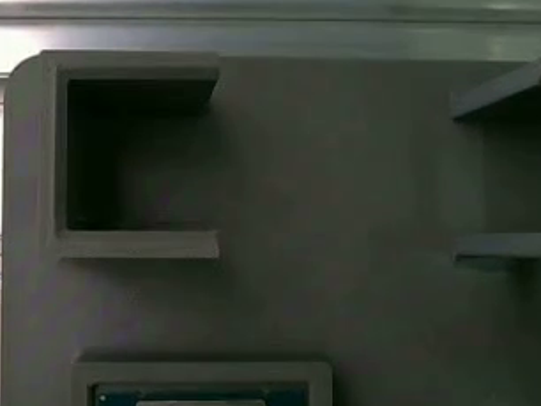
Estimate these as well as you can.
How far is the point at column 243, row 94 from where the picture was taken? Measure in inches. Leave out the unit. 6.7
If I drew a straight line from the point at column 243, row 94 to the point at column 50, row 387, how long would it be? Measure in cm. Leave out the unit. 8.3
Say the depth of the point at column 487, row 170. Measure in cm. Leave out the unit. 18.0
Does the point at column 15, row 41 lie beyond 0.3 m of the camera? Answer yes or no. No.
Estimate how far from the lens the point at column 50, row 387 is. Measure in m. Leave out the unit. 0.158
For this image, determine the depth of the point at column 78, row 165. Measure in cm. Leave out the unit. 14.5
